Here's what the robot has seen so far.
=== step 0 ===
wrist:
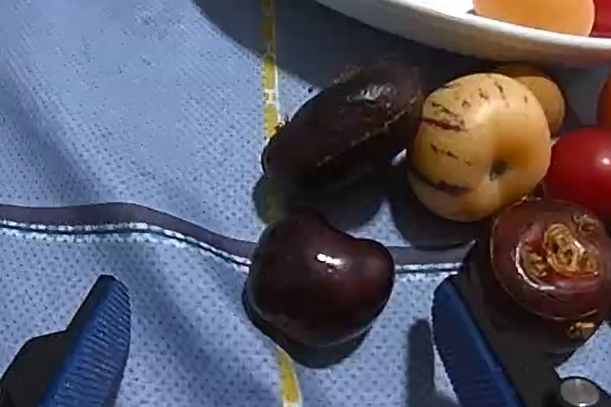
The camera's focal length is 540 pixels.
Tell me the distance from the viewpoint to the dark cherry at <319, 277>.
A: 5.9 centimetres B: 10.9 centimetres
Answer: B
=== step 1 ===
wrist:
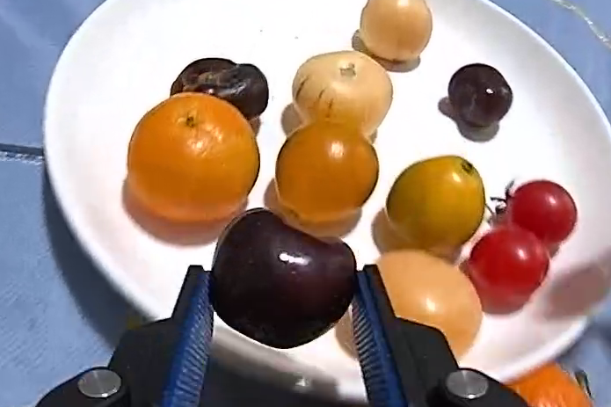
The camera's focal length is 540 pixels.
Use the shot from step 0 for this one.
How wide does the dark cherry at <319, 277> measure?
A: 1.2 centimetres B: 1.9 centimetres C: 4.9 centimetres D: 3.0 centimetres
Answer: D
